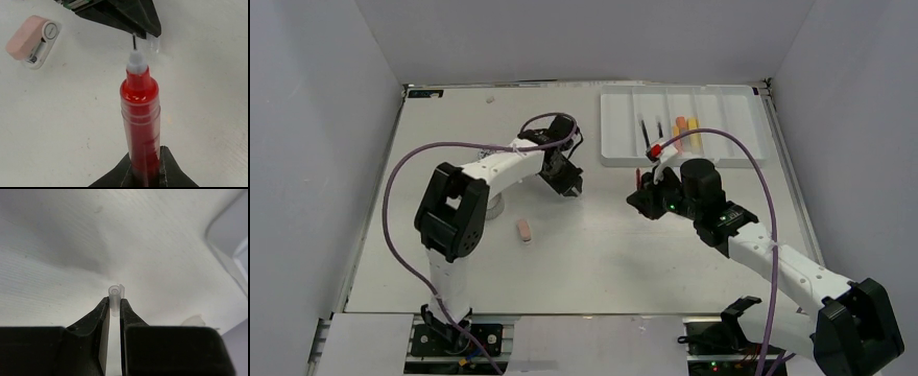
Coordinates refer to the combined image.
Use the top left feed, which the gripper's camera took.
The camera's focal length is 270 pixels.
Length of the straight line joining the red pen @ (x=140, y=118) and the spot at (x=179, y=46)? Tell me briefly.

Approximately 26 cm.

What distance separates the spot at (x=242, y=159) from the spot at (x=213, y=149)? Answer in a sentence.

I get 3 cm.

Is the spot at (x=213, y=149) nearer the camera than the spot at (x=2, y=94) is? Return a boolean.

true

